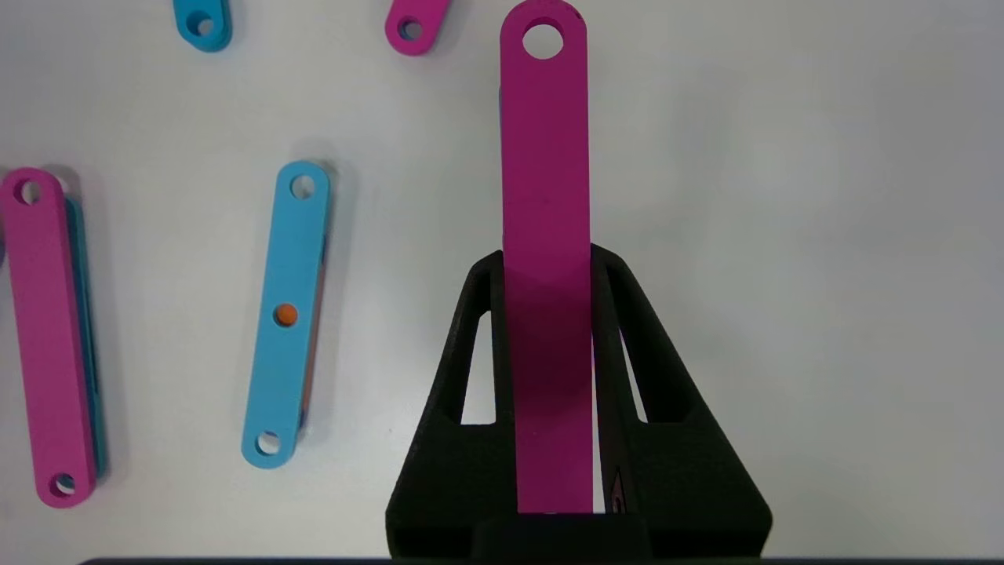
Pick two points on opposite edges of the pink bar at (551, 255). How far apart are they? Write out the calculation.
Actual size: about 2.1 cm
Opposite edges: (504, 257), (591, 255)
Size in pixels = sqrt((591 - 504)^2 + (257 - 255)^2) = 87 px
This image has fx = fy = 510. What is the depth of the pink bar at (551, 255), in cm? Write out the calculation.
Distance = focal length * actual size / size in pixels = 510 * 2.1 / 87 = 12.3 cm
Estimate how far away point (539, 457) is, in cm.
13.2
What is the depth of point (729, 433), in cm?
22.4
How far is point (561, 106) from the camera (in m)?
0.123
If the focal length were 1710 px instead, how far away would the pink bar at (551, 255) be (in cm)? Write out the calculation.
Distance = focal length * actual size / size in pixels = 1710 * 2.1 / 87 = 41.3 cm
